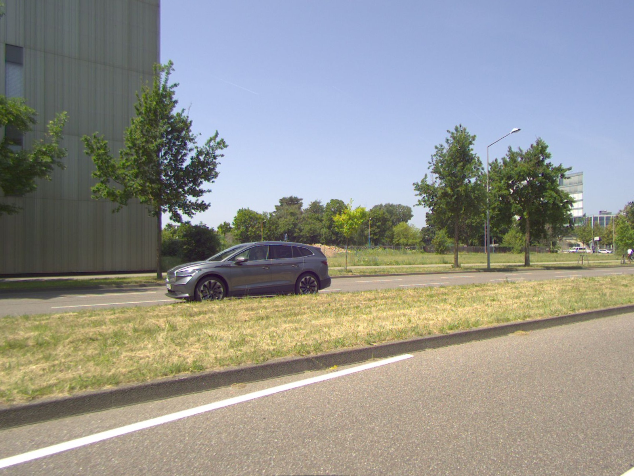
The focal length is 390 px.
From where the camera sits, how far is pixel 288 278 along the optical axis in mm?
10658

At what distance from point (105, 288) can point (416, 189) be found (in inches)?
892

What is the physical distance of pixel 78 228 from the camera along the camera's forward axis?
2234 centimetres

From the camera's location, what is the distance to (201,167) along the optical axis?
740 inches

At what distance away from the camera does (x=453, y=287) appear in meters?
11.0

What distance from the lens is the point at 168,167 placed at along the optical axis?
18.6 metres

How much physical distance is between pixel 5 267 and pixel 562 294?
25036mm

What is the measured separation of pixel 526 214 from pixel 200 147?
28704 millimetres

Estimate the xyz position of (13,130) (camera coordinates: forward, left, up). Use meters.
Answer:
(20.89, 16.29, 5.54)

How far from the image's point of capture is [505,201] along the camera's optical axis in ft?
111

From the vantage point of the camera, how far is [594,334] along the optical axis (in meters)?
6.36

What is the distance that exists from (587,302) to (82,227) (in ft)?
78.6

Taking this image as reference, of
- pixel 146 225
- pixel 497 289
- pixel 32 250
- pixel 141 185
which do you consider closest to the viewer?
pixel 497 289

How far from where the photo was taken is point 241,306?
7639mm

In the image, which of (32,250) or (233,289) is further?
(32,250)

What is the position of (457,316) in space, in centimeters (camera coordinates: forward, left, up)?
(648, -234, -125)

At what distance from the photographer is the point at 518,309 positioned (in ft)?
24.0

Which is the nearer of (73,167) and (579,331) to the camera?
(579,331)

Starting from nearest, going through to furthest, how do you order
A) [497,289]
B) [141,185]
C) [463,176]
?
1. [497,289]
2. [141,185]
3. [463,176]

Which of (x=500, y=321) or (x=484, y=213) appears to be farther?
(x=484, y=213)

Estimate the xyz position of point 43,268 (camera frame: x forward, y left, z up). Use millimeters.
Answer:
(21439, 15095, -1618)

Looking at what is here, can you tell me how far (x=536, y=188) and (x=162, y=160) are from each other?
29.6 metres

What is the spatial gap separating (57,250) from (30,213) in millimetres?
2327
